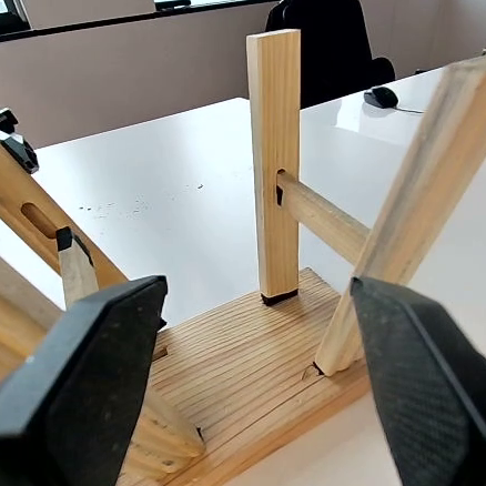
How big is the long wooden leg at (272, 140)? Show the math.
True size ≈ 20.3 cm
Opposite edges: (272, 32), (272, 302)
Size in the image = 302 - 32 = 270 px
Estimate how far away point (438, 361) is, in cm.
6.1
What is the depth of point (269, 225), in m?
0.264
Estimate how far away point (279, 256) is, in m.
0.286
